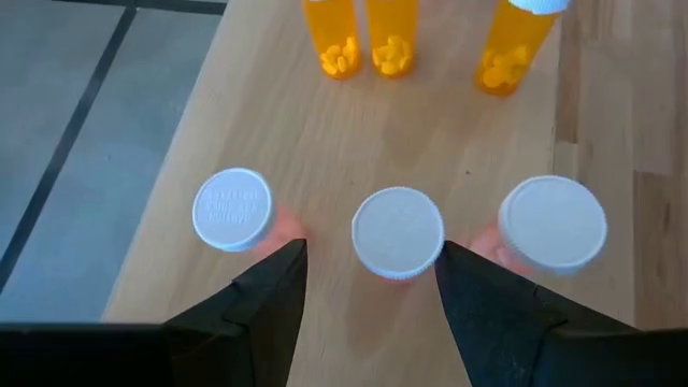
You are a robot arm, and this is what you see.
Input: how to center the jaws on the white cap near [398, 226]? left or right, up or down, how much
(in inches)
Output: right 0.2 inches and up 0.5 inches
Input: If the gripper were to line up with the toppled orange bottle near [398, 22], would it shift left or right?
[A] right [B] left
Output: A
Input: Along the gripper's forward direction, how far do the fingertips have left to the toppled orange bottle near [398, 22]?
[A] 2.8 inches [B] 1.3 inches
Output: A
Input: How far is the white cap near [398, 226] from me, looking through this camera?
[A] 3.9 inches [B] 7.8 inches
Output: A
